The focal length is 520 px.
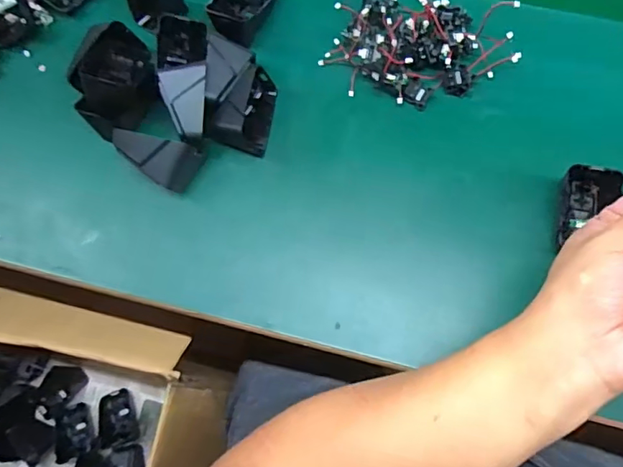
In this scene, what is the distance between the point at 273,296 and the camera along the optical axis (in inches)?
17.23

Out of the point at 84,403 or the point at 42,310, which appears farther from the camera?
the point at 84,403

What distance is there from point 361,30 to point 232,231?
0.210 meters

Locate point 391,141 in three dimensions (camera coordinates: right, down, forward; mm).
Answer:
(71, -82, 448)

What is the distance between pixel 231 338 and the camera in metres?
0.663

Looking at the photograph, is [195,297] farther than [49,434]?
No

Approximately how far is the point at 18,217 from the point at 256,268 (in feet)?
0.696

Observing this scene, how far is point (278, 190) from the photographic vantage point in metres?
0.455

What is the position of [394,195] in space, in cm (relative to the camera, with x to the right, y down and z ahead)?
(7.1, -3.3, 43.6)

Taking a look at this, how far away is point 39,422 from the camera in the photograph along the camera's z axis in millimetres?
753

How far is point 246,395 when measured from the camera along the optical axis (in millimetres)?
631

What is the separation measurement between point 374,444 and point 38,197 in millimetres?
353

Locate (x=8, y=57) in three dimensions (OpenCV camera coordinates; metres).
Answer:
(-0.280, -0.166, 0.507)

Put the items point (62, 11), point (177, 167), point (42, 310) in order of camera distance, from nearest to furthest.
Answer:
point (177, 167) → point (62, 11) → point (42, 310)

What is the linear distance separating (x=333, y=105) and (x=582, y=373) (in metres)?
0.296

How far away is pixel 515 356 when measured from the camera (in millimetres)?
295

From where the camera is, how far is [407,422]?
0.314 meters

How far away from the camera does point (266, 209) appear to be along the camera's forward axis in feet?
1.483

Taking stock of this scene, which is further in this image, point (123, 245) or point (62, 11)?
point (62, 11)

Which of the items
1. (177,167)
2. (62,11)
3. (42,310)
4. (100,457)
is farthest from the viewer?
(100,457)

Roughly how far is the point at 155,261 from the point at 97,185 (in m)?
0.079

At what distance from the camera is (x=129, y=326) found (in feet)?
1.848

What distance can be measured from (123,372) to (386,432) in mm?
547
